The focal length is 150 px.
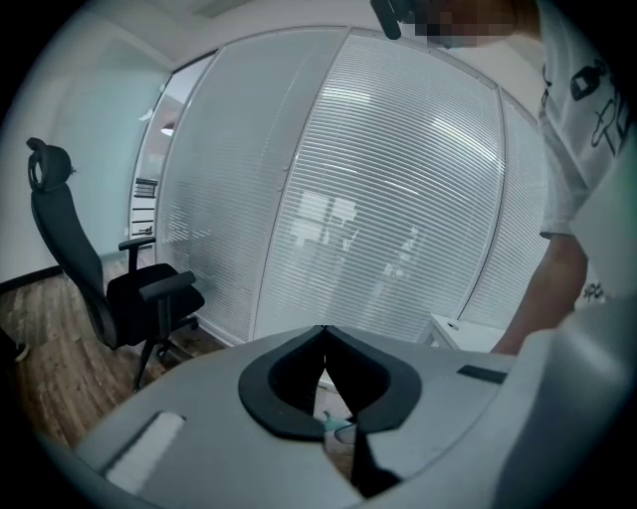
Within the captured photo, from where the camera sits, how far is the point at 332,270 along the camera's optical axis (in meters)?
0.699

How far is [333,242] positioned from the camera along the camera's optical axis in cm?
67.7

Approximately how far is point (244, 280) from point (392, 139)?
1.053 m

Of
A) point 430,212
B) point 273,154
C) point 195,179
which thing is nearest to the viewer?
point 430,212

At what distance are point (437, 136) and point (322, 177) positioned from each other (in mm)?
614

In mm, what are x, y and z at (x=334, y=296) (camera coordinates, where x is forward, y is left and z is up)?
(719, -72, -213)

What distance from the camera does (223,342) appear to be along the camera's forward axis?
2.944 ft

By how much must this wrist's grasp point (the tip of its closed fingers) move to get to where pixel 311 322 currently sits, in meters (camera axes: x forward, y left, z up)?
(0.656, 0.057, -0.320)

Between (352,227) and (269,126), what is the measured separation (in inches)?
27.08

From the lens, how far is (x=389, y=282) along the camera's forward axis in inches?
26.15

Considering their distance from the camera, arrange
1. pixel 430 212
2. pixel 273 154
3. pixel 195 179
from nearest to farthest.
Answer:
pixel 430 212, pixel 273 154, pixel 195 179

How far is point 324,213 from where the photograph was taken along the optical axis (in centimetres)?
66.2

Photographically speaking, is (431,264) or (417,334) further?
(417,334)

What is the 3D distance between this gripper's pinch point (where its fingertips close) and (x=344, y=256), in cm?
58.1

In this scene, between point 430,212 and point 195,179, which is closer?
point 430,212

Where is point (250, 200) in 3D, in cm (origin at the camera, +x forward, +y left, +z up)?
(71.1, 36.0, 27.6)

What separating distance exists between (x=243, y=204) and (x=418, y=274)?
94.7cm

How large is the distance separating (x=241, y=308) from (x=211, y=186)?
0.766 metres

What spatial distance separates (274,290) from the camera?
0.770m

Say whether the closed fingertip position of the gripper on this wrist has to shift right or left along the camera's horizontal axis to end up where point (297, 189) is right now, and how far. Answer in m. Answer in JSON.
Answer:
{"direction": "left", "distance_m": 0.115}

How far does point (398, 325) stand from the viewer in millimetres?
690

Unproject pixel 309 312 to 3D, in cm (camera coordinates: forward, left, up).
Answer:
(75.7, 5.9, -31.2)

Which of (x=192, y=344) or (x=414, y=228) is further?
(x=192, y=344)

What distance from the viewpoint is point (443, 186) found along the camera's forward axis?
1.801ft

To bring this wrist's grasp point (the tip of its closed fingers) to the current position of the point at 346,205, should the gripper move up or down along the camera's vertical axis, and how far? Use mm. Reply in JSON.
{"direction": "up", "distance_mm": 268}

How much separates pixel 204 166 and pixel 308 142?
0.668m

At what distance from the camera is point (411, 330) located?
683 millimetres
